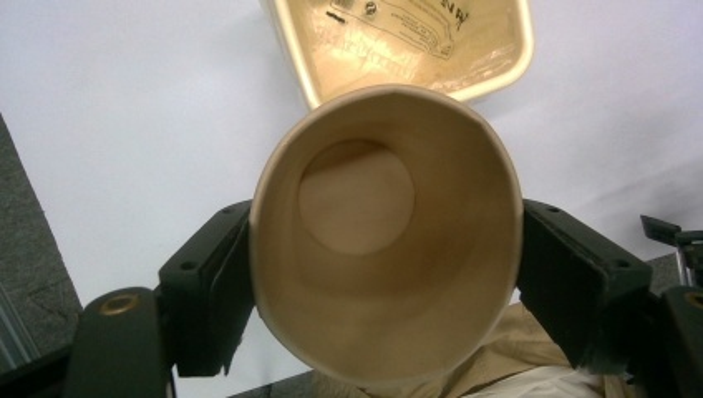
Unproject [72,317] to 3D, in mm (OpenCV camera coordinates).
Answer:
(-751, 318, 958)

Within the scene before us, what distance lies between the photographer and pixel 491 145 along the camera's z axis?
8.6 cm

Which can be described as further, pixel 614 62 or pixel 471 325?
pixel 614 62

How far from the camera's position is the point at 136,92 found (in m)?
0.339

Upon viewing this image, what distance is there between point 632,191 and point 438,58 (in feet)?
0.997

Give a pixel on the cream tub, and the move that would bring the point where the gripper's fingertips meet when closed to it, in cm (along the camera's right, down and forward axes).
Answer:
(407,42), offset (4.4, -16.0, 23.5)

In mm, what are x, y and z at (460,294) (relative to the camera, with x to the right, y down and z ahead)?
(31, 27, 103)

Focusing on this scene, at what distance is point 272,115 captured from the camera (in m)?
0.360

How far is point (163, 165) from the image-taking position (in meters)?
0.353

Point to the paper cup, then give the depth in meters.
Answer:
(385, 241), 0.162 meters

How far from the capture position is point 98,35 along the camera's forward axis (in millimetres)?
327

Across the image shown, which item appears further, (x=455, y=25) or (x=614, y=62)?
(x=614, y=62)

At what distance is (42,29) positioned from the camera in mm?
320

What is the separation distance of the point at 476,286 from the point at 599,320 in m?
0.034

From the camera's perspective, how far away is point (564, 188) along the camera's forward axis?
421 mm

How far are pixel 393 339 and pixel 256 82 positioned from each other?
0.314 metres

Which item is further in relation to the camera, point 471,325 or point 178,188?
point 178,188

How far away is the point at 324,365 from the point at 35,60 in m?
0.402

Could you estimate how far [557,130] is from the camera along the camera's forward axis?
40.8 cm
